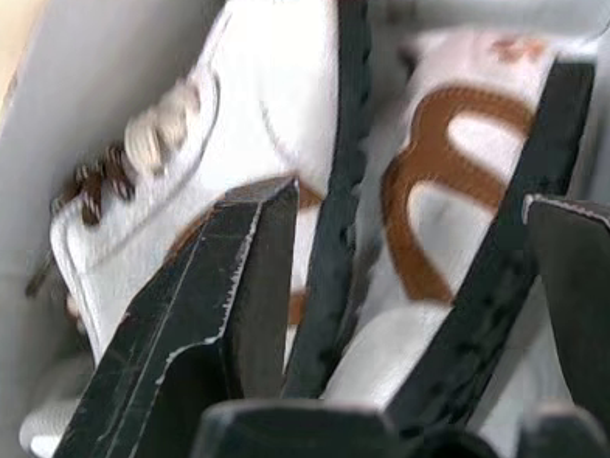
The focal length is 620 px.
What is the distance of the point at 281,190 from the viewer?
0.295ft

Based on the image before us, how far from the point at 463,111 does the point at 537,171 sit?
2.9cm

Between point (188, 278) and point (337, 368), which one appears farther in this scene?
point (337, 368)

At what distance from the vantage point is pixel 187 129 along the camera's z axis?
0.530 feet

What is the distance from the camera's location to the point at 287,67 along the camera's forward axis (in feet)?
0.529

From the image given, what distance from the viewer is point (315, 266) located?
0.494 feet

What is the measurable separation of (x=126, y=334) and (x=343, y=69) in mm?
116

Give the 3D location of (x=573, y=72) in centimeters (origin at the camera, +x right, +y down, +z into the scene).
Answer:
(7.2, -4.2, 15.6)

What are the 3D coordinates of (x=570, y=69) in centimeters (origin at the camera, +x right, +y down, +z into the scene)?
(7.2, -4.3, 15.7)

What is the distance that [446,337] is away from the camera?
0.139 metres

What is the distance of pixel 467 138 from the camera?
16.1 cm

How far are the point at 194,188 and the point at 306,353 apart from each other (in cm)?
4.9

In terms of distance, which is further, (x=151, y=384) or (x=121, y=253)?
(x=121, y=253)

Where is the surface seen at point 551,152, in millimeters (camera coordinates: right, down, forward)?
(62, -19, 148)

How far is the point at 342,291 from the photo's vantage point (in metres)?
0.154

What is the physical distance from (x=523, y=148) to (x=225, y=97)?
0.079 m

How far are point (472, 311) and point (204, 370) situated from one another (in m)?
0.090

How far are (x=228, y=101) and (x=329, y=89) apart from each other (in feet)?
0.087

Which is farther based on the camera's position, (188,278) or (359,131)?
(359,131)

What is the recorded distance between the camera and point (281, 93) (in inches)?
6.29

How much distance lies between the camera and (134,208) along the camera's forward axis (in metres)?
0.157
